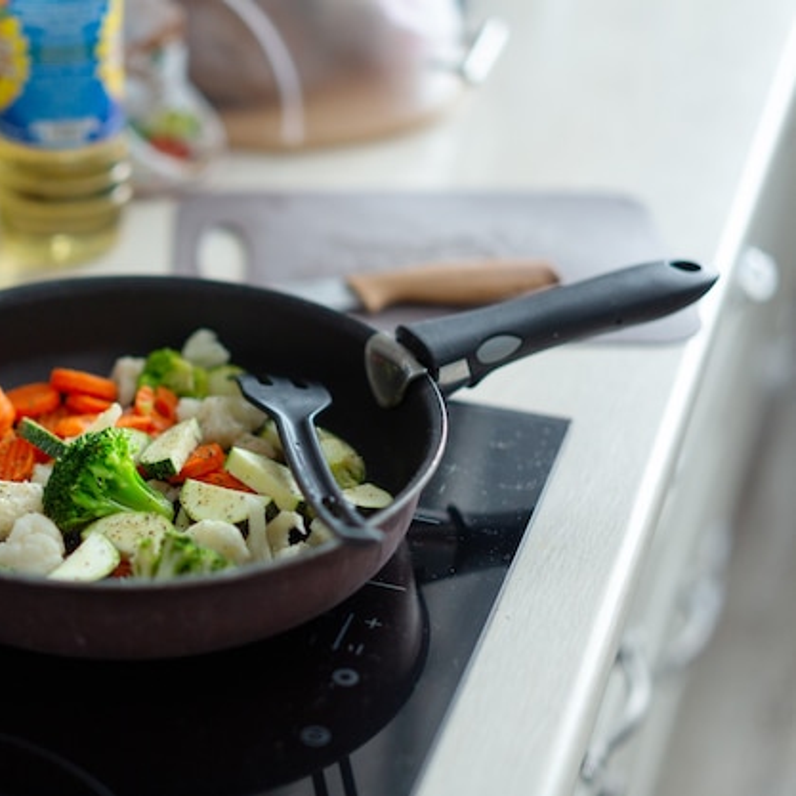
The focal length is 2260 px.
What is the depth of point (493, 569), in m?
1.021
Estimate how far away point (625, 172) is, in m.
1.417
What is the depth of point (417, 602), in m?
0.998
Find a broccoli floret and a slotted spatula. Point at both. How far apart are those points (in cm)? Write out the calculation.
Broccoli floret: at (98, 481), depth ≈ 99.4 cm
Slotted spatula: at (306, 449), depth ≈ 101.5 cm
Offset in the image plane ≈ 9.4 cm
Depth offset = 101.5 - 99.4 = 2.1 cm
Straight-line distance = sqrt(offset in the image plane^2 + depth offset^2) = sqrt(9.4^2 + 2.1^2) = 9.6 cm
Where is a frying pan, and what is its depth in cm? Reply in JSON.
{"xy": [256, 338], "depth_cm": 113.8}
